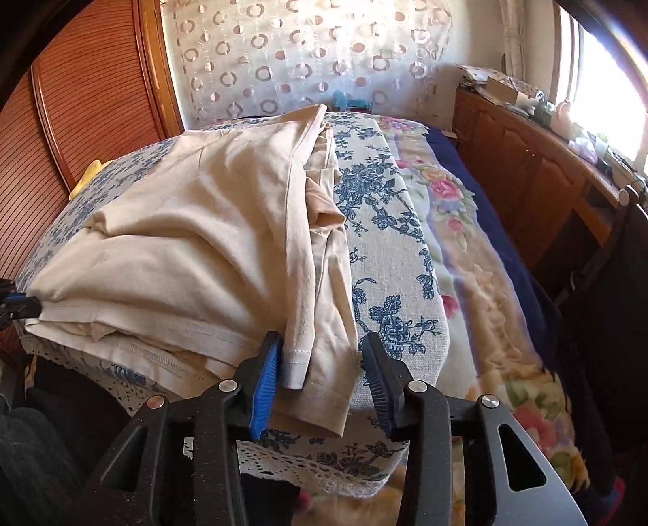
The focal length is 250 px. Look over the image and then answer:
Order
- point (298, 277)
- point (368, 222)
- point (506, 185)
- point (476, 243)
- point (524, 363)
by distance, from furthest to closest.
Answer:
point (506, 185) > point (476, 243) > point (524, 363) > point (368, 222) > point (298, 277)

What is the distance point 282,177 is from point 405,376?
0.508 feet

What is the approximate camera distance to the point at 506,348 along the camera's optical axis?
1.187ft

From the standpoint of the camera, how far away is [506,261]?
0.50 metres

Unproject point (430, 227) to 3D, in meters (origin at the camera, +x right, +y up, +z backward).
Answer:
(0.272, 0.123, -0.584)

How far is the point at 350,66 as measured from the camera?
1.44m

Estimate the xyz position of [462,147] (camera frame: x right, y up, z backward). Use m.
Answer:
(1.088, 1.004, -1.534)

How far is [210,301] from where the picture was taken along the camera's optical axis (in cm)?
12.6

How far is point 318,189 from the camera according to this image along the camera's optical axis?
185 mm

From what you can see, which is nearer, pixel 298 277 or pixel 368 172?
pixel 298 277

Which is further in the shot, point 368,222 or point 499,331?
point 499,331

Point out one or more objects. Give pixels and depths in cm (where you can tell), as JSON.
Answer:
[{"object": "cluttered wooden cabinet", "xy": [538, 170]}, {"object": "floral blanket", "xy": [486, 283], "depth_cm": 45.9}, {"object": "bed", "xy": [389, 211], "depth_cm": 19.7}, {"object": "ring-patterned curtain", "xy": [308, 53]}, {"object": "cream garment", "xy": [194, 243], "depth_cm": 14.9}]

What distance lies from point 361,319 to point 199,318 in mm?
90

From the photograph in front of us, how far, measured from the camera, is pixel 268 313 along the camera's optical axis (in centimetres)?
12.6

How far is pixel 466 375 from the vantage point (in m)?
0.35

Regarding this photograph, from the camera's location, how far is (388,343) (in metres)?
0.12

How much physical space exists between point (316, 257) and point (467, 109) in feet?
6.66

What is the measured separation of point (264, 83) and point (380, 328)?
2.22 m
